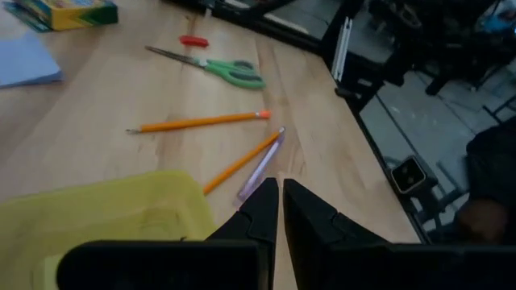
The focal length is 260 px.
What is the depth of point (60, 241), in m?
0.183
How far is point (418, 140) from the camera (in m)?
2.627
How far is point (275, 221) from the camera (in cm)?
7.0
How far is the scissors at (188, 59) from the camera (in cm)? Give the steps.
Physical size ≈ 19.0 cm
Edges: (145, 47), (262, 79)
Size in the image = sqrt((262 - 145)^2 + (79 - 47)^2) = 121 px
Depth = focal length * physical size / size in the image = 260 * 19.0 / 121 = 40.8 cm
